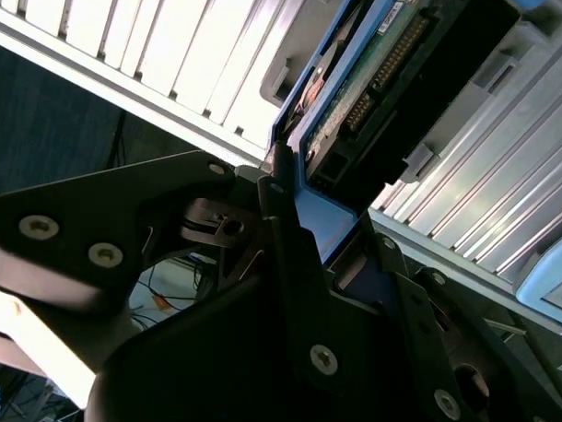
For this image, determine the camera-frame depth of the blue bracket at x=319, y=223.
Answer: approximately 13.7 centimetres
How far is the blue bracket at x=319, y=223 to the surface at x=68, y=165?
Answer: approximately 146.5 centimetres
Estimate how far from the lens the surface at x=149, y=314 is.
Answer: approximately 156.8 centimetres
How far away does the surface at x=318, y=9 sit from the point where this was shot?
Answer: approximately 33.6 centimetres
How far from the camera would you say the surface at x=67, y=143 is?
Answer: approximately 130.4 centimetres
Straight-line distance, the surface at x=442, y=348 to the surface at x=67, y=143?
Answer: approximately 148.4 centimetres
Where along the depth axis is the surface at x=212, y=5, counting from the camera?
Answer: approximately 34.5 centimetres
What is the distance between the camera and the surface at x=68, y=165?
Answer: approximately 135.2 centimetres
